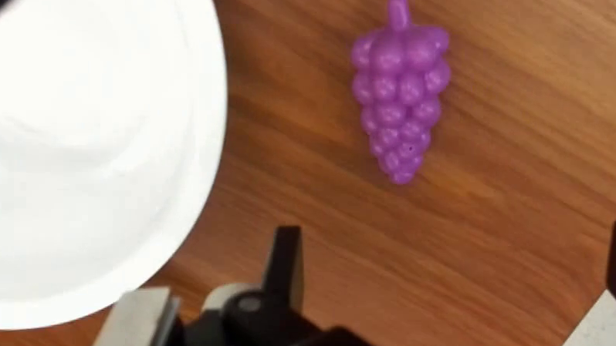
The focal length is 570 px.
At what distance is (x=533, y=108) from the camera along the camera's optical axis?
265 millimetres

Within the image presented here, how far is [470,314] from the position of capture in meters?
0.30

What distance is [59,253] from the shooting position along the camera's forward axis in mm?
276

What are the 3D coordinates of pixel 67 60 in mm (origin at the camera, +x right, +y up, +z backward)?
(-115, 54, -286)

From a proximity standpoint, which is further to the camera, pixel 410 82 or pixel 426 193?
pixel 426 193

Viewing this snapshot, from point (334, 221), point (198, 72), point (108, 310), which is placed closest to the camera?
point (198, 72)

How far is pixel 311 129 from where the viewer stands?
284 millimetres

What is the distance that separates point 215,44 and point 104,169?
0.12m

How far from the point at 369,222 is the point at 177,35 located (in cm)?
12.9

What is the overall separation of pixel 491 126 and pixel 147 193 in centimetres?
16.6

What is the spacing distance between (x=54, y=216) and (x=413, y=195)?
176mm

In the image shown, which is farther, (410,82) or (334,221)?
(334,221)

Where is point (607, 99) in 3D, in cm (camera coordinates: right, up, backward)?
(14.3, 3.5, -25.8)

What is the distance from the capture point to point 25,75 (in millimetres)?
291

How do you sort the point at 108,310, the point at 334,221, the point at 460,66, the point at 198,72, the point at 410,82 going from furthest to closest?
1. the point at 108,310
2. the point at 334,221
3. the point at 460,66
4. the point at 410,82
5. the point at 198,72

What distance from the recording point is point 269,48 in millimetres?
277

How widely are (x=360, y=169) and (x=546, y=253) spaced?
0.11 m

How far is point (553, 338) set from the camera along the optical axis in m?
0.29

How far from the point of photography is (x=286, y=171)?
0.29 meters

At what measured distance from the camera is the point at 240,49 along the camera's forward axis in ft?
0.92

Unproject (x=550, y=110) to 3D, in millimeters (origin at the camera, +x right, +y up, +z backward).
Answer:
(117, 30, -264)

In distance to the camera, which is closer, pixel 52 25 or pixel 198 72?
pixel 198 72

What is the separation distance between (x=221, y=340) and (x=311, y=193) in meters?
0.18
